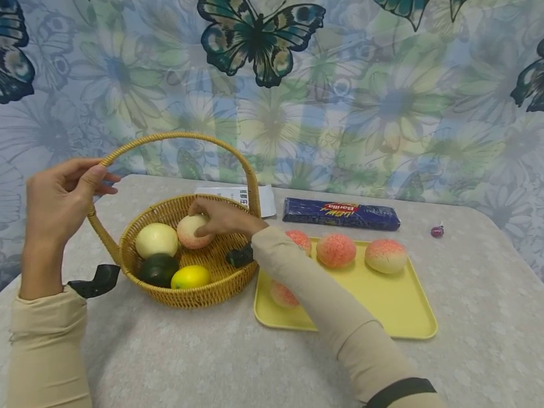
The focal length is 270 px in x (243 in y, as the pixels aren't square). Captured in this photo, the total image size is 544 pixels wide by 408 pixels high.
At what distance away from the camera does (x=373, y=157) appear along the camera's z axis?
0.661 metres

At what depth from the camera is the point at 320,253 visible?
52.0cm

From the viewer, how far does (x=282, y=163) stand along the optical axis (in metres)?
0.717

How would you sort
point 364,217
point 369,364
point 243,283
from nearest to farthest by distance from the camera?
point 369,364 → point 243,283 → point 364,217

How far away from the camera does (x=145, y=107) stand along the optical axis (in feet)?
2.040

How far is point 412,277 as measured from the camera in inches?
20.41

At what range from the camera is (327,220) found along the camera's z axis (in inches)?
25.07

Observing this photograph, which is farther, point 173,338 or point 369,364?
point 173,338

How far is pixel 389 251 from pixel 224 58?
20.54 inches

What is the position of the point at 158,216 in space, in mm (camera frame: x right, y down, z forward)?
(-229, 29, 558)

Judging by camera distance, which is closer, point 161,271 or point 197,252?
point 161,271

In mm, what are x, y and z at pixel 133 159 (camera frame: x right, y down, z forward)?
(-382, -138, 761)

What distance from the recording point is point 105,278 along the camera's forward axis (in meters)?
0.353

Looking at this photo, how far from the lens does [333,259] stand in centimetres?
50.8

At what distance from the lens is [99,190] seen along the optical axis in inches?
14.22

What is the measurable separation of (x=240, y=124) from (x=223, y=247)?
0.324 m

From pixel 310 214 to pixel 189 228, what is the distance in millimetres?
274

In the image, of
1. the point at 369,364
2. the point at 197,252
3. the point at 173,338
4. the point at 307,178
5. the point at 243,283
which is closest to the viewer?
the point at 369,364

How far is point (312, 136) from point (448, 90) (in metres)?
0.290

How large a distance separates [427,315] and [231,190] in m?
0.507

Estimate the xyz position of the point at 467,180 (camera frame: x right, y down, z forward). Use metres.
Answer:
(0.490, -0.066, 0.670)

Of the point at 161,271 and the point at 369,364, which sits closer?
the point at 369,364

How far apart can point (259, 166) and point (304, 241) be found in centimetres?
30.1
